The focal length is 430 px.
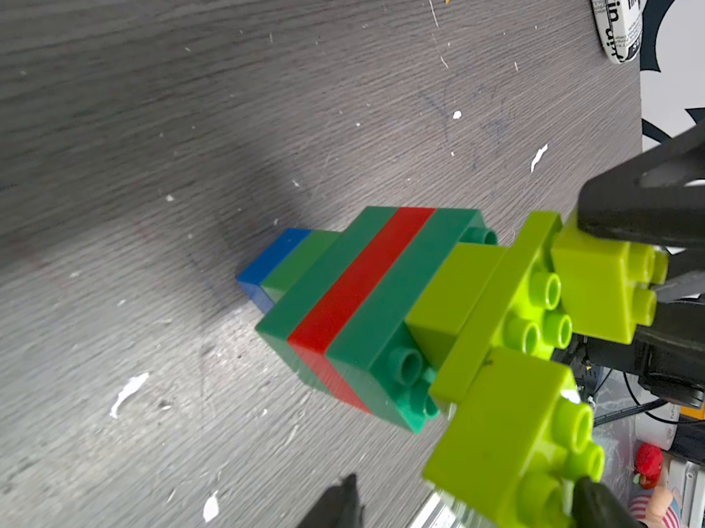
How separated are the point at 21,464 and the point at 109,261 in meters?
0.062

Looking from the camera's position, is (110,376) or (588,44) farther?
(588,44)

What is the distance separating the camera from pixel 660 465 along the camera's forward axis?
587 mm

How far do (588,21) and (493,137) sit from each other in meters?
0.193

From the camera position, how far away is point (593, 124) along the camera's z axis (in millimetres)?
396

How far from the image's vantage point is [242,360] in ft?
0.644

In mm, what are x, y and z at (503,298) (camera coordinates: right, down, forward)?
(37, 8, 99)

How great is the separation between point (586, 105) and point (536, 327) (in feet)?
1.222

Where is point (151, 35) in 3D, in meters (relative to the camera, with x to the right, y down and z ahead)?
(-0.064, -0.072, 0.165)

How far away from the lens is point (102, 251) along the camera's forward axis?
16.4 centimetres

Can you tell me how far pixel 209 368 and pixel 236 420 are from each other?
2.6cm

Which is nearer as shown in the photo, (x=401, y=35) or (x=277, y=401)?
(x=277, y=401)

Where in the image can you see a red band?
[350,295]

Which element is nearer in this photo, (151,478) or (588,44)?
(151,478)

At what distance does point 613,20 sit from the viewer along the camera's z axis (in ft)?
1.176

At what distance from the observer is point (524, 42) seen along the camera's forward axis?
302mm

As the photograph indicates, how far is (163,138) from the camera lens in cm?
17.0

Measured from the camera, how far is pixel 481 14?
0.268 m
